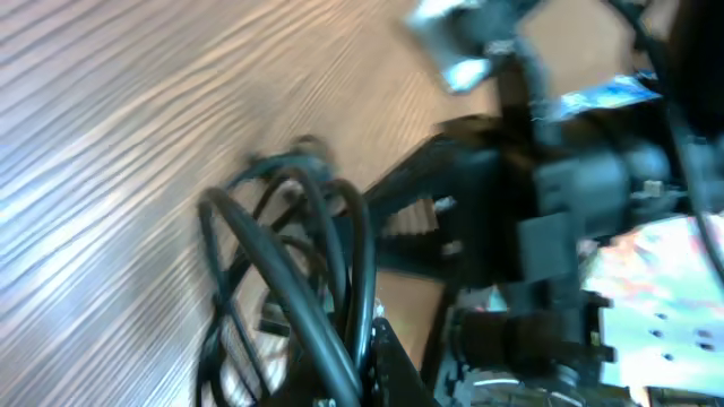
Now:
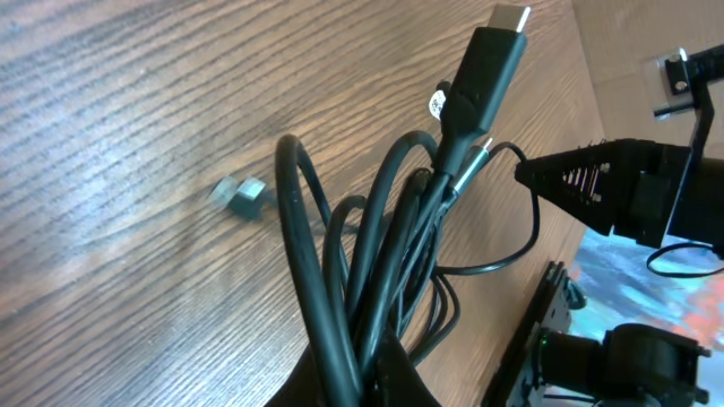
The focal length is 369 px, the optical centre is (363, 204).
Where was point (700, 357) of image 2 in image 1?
[601, 309]
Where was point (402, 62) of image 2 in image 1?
[187, 67]
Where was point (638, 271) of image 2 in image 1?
hidden
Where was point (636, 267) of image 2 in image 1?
hidden
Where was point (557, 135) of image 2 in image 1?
[434, 94]
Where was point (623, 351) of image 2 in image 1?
[530, 322]
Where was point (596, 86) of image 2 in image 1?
hidden
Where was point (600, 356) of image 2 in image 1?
[510, 332]
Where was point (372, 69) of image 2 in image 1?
[139, 87]
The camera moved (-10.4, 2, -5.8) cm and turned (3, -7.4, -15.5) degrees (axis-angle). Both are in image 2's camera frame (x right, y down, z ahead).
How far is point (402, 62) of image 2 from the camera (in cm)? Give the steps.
Match in image 1: (187, 67)
Lens distortion: small
Corrected for the turn = (187, 67) rotated by (-3, 7.4, 15.5) degrees = (282, 61)
Parallax in x = 282 - 402 = -120 px
Pixels from centre = 282 - 363 = -81 px
Depth = (focal length * move right - pixels from centre * move ahead) / parallax = (369 * (-10.4) - (-81) * (-5.8)) / (-120) = (-3837.6 - 469.8) / (-120) = -4307.4 / (-120) = 35.9 cm
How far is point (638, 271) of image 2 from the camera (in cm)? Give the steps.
Match in image 1: hidden, so can't triangulate
Depth: about 93.3 cm
